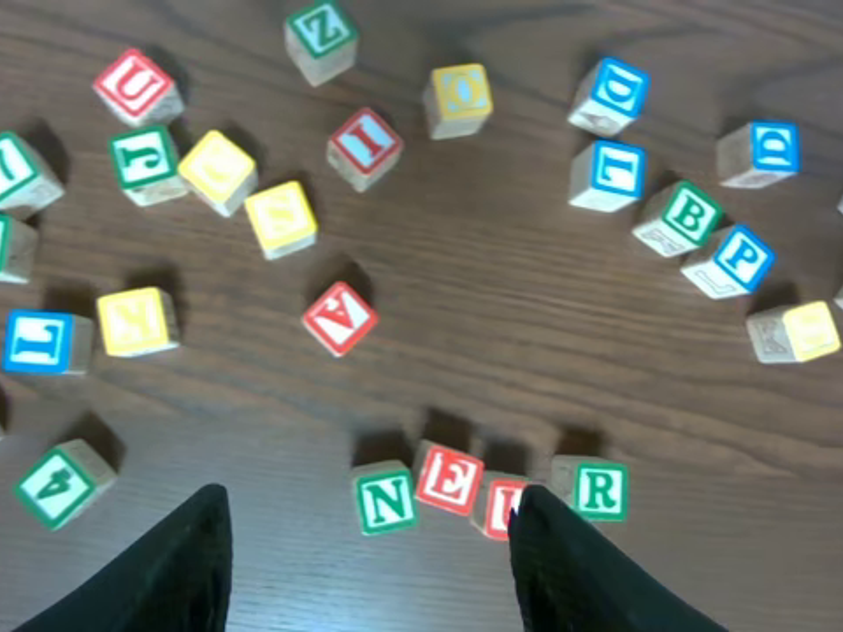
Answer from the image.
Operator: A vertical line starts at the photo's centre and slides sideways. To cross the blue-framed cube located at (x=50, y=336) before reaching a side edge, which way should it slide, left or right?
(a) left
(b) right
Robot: a
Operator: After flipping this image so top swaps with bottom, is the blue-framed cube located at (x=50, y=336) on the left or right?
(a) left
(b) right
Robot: a
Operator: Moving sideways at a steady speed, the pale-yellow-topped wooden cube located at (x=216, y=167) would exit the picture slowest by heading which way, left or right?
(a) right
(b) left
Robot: a
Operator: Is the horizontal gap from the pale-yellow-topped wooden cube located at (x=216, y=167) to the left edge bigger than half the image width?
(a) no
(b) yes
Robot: a
